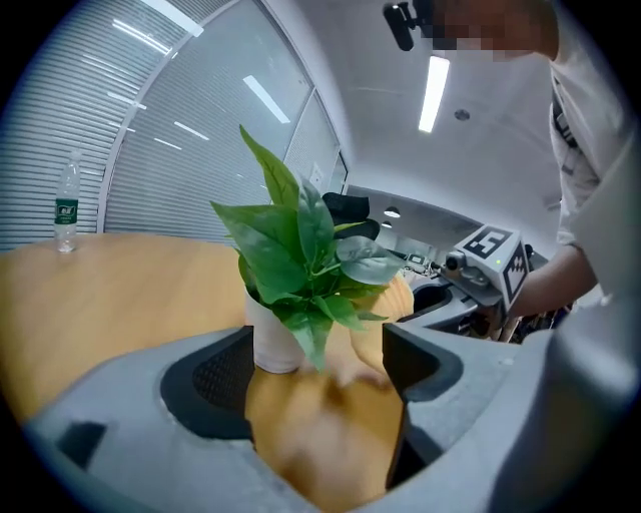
Relative to the point at (231, 301), how far back does the point at (427, 176) sit (meters)?
Answer: 2.39 meters.
Relative to the point at (203, 215), how far back does the point at (352, 165) sit (meters)?
Answer: 2.34 meters.
Relative to the point at (294, 113), how far back does the point at (418, 177) sit (meters)?
Answer: 1.65 meters.
Work out how far the point at (283, 156) is from the camera's viewpoint. Give it in meters.
Answer: 1.22 meters.
Estimate the distance that separates the point at (418, 177) and the point at (294, 113). Give it in meters.
Answer: 2.89 meters.
In three-dimensional space, how far apart are the point at (352, 165) and the point at (231, 301) (meters)?
Answer: 3.62 meters.
